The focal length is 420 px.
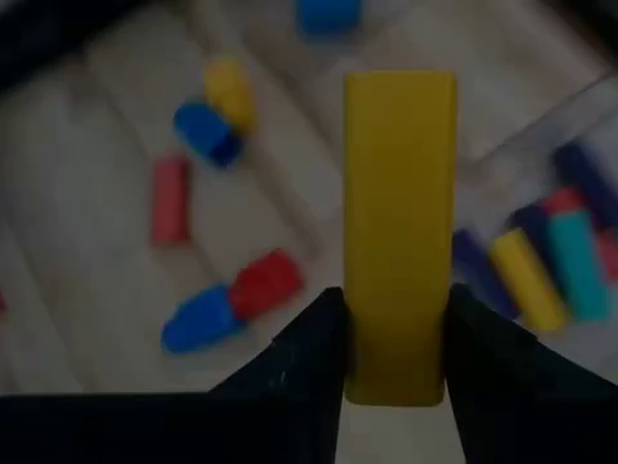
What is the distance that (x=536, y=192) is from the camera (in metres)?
0.316

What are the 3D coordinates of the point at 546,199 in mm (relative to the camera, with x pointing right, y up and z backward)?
(181, 25, -299)

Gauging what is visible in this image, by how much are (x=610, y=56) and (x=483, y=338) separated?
1.271 feet

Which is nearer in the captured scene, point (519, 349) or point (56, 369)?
point (519, 349)

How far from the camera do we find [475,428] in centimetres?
7.5

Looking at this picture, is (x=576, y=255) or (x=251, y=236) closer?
(x=576, y=255)

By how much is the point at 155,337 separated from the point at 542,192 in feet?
1.094

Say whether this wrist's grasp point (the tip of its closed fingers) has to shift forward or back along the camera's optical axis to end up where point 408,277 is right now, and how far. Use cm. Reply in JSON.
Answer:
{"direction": "back", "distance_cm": 1.9}

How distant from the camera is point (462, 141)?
0.341 m

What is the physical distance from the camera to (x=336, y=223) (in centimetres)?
34.5

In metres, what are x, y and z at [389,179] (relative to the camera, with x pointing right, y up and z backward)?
(0.017, 0.011, -0.086)

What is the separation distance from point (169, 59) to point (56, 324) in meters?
0.263

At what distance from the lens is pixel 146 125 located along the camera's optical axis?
0.410 metres

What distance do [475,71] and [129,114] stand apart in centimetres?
32.5

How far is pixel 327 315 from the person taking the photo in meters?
0.087

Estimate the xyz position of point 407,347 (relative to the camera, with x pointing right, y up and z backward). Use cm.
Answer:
(2.2, -2.6, -9.1)

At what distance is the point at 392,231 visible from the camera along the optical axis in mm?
88

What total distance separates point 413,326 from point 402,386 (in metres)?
0.014

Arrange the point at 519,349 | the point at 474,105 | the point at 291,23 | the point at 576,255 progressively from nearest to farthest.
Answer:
the point at 519,349
the point at 576,255
the point at 474,105
the point at 291,23

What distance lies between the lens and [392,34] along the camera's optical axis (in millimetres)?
383

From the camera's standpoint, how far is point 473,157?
0.335 metres

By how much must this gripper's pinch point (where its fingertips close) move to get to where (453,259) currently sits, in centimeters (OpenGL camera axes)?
(8.5, -0.2, -19.3)

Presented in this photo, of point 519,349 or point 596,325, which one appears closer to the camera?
point 519,349

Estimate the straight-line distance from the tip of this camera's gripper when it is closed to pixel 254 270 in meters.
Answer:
0.218

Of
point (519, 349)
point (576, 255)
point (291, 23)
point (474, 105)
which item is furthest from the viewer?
point (291, 23)

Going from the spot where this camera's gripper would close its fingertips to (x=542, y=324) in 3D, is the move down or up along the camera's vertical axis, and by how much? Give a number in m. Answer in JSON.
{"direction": "down", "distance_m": 0.045}

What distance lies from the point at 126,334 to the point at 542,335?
32.6cm
